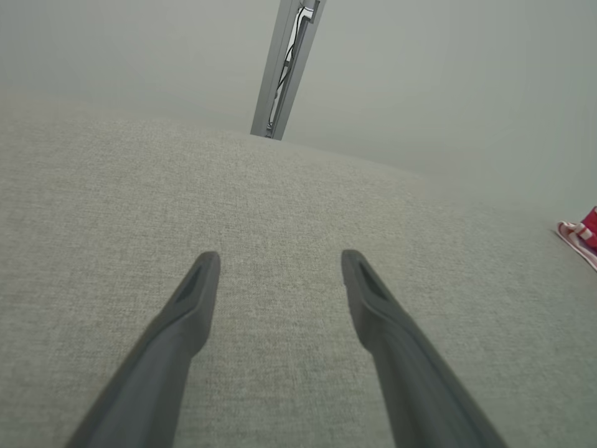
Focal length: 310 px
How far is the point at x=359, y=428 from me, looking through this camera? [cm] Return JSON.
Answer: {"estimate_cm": 12}
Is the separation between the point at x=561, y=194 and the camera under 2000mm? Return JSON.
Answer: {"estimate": true}
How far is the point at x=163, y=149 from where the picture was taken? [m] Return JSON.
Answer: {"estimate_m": 0.25}
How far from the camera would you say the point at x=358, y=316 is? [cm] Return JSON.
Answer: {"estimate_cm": 8}
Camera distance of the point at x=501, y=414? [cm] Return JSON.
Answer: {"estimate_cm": 15}
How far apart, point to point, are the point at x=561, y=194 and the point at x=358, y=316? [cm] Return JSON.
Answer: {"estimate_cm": 111}
